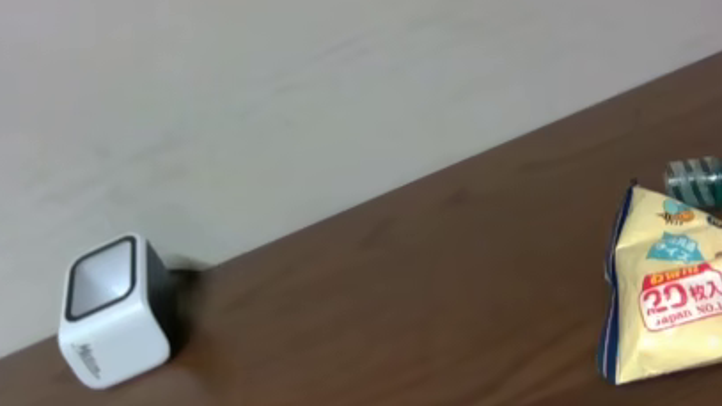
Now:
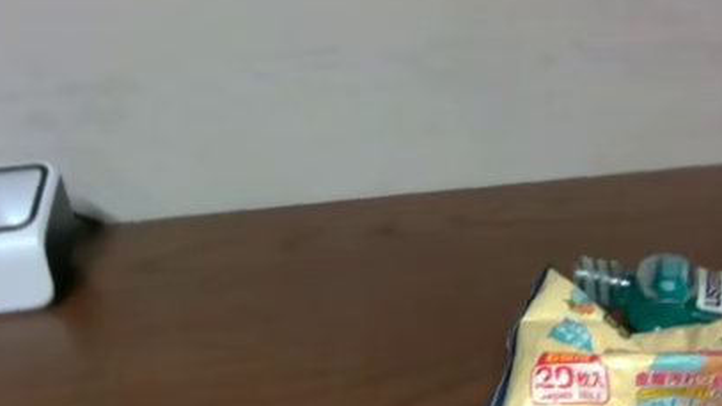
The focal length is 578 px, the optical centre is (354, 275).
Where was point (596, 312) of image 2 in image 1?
[698, 217]
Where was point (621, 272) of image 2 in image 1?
[719, 166]
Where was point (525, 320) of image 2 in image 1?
[620, 247]
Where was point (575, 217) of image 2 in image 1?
[656, 123]
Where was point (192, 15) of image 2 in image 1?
[217, 54]
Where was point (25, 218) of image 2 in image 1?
[128, 287]
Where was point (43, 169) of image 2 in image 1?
[131, 239]
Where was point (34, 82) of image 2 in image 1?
[103, 164]
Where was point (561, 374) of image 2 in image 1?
[672, 294]
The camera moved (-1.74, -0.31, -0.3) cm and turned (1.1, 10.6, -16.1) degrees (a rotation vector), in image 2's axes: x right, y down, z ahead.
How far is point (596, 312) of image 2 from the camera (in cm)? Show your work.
In image 1: (698, 217)
Lens distortion: small
Without the rotation = (698, 217) rotated by (-1.1, -10.6, 16.1) degrees = (568, 308)
Shift in x = 568 - 596 = -28 px
Pixels from centre = 568 - 354 = 214 px
Depth = (focal length * move right - pixels from centre * move ahead) / shift = (578 * (-1.74) - 214 * (-0.3)) / (-28) = (-1005.72 - (-64.2)) / (-28) = -941.52 / (-28) = 33.6 cm
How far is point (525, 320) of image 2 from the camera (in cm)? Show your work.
In image 1: (620, 247)
Lens distortion: small
Without the rotation = (620, 247) rotated by (-1.1, -10.6, 16.1) degrees = (497, 315)
Shift in x = 497 - 525 = -28 px
Pixels from centre = 497 - 354 = 143 px
Depth = (focal length * move right - pixels from centre * move ahead) / shift = (578 * (-1.74) - 143 * (-0.3)) / (-28) = (-1005.72 - (-42.9)) / (-28) = -962.82 / (-28) = 34.4 cm
